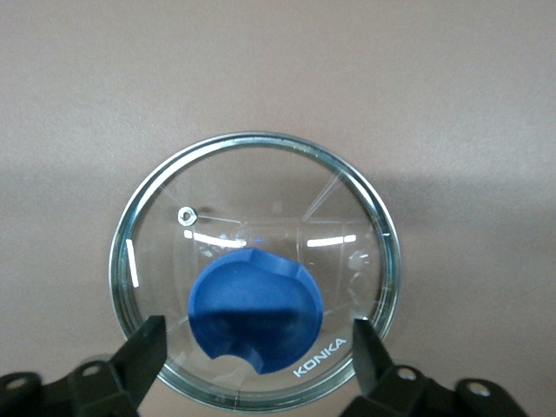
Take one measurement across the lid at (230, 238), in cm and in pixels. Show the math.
Real size: about 17.9 cm
Endpoints: (167, 160), (345, 381)
Size in pixels = sqrt((345 - 167)^2 + (381 - 160)^2) = 284 px
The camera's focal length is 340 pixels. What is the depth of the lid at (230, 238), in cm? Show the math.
Distance from the camera = focal length * real size / size in pixels = 340 * 17.9 / 284 = 21.4 cm
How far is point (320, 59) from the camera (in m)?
0.195
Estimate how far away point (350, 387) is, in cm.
22.3
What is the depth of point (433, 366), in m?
0.223
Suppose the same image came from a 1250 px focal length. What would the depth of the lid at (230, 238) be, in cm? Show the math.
Distance from the camera = focal length * real size / size in pixels = 1250 * 17.9 / 284 = 78.8 cm
